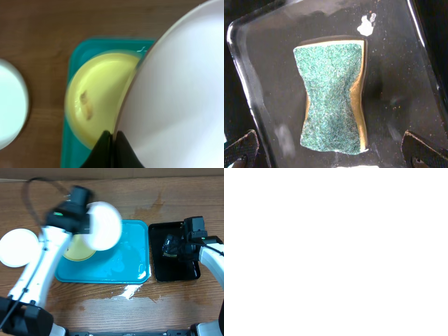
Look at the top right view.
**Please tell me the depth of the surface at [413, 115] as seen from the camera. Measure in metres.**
0.135 m.

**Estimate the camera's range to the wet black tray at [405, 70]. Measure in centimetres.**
13.2 cm.

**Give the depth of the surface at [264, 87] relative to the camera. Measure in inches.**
6.3 in.

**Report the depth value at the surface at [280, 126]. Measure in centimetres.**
16.2 cm.

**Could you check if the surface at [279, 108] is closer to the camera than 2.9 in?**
No.

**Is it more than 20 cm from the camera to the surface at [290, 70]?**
No.

